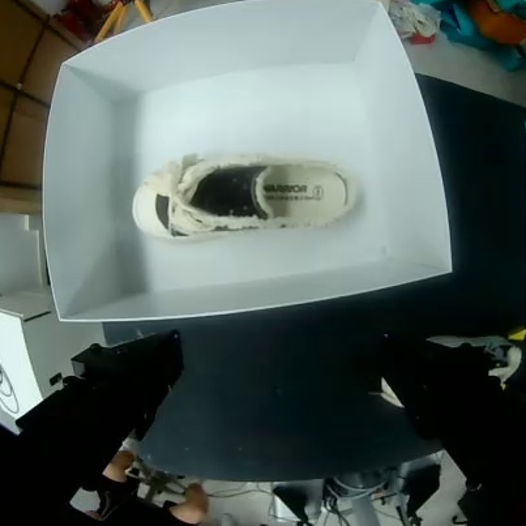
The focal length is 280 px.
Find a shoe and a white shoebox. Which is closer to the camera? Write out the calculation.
Shoe: at (197, 196), depth ≈ 27.7 cm
White shoebox: at (278, 77), depth ≈ 34.0 cm
Comparison: 27.7 < 34.0
Answer: shoe
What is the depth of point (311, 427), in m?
0.35
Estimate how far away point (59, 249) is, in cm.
21.6
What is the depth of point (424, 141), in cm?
21.4
